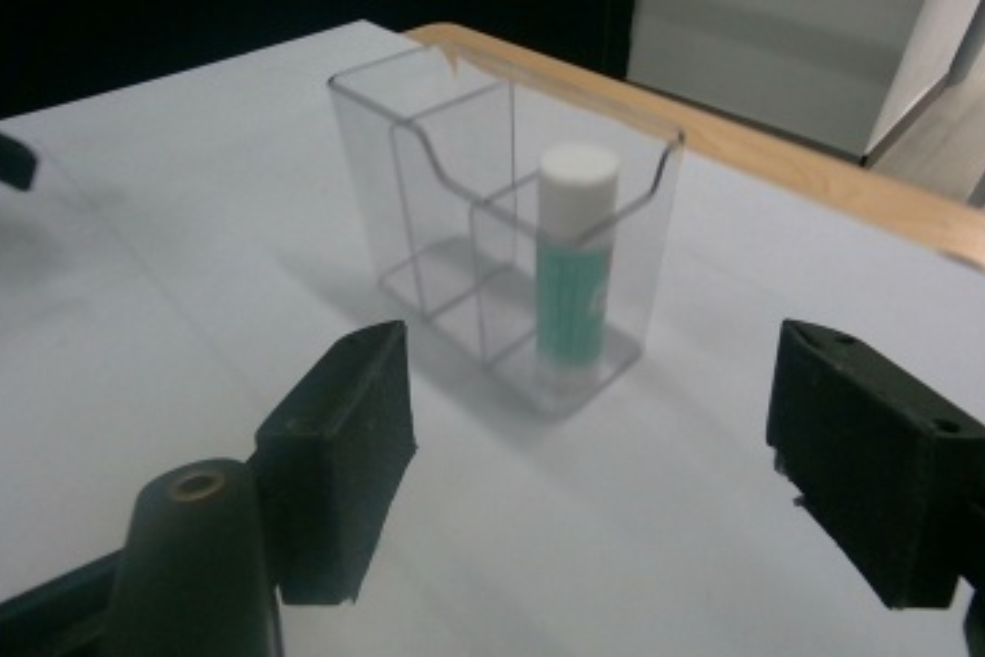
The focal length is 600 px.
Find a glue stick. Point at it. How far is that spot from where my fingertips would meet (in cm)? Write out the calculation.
Where the fingertips would meet: at (585, 362), depth ~ 11.2 cm
Glue stick: at (575, 165), depth ~ 21.5 cm
Ahead = object depth - fingertip depth = 21.5 - 11.2 = 10.3 cm
Right of the fingertips ~ 0.5 cm
Down from the fingertips ~ -6.5 cm
Distance = sqrt(ahead**2 + right**2 + down**2) = sqrt(10.3**2 + 0.5**2 + (-6.5)**2) = 12.2 cm
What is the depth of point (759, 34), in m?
1.584
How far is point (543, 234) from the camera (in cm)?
18.3
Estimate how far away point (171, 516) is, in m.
0.059
